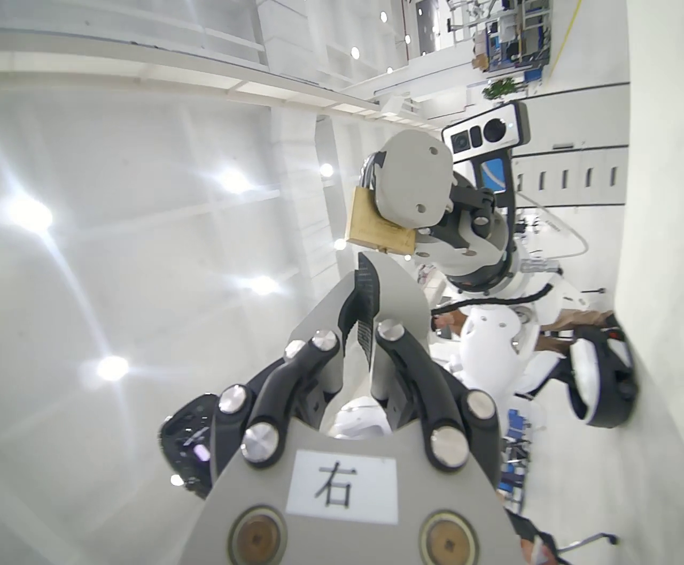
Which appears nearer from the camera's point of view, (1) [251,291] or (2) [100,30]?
(2) [100,30]

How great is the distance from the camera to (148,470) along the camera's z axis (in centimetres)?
267.5

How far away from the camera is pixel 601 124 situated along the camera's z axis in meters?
1.237

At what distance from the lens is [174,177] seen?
2.818m

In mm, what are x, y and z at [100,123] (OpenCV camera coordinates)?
(-2476, -1415, 2232)

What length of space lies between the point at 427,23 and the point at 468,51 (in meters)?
1.782

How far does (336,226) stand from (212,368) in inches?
121.98

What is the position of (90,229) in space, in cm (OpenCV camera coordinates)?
(-255.5, -38.1, 225.4)

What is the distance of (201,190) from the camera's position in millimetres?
3062

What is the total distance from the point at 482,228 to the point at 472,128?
0.339 feet

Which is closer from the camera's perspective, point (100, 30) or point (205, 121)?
point (100, 30)

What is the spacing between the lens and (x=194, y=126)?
114.70 inches

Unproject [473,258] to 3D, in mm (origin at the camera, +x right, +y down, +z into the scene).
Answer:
(88, -8, 187)

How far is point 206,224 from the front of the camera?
315.9cm

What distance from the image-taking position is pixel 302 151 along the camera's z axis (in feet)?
13.126

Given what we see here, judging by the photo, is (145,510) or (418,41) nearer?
(145,510)

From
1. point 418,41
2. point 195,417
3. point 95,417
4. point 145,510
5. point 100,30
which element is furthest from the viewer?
point 418,41

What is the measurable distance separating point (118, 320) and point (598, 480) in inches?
173.94

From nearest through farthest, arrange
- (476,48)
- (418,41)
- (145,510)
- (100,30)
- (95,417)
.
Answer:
(100,30) < (95,417) < (145,510) < (476,48) < (418,41)

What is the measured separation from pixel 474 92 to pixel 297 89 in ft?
12.262

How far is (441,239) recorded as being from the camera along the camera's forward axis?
156 mm

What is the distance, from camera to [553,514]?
244.7 cm

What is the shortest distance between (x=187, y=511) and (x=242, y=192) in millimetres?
4326
